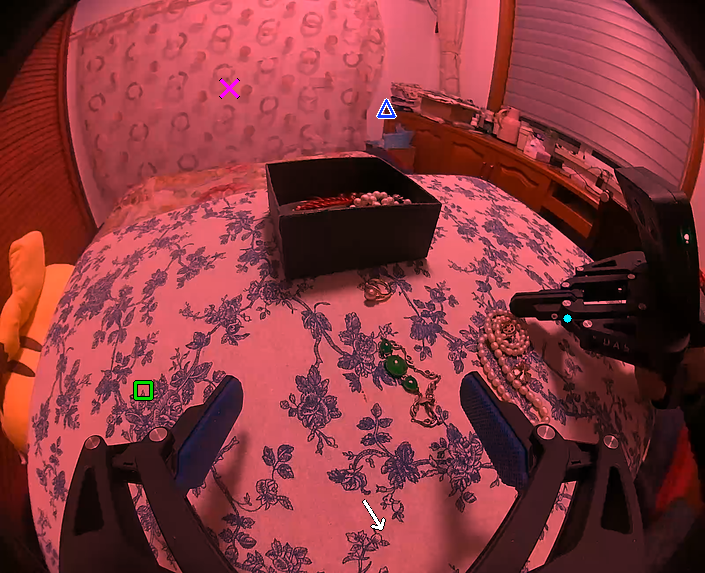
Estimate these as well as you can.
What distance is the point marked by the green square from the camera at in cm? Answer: Approx. 12.7 centimeters
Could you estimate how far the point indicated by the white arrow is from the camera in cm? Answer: Approx. 9.3 centimeters
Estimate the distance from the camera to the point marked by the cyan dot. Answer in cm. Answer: Approx. 14.2 centimeters
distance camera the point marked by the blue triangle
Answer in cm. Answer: Approx. 184.9 centimeters
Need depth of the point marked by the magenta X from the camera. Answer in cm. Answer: Approx. 128.8 centimeters
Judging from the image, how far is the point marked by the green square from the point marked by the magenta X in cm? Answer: Approx. 202.5 centimeters
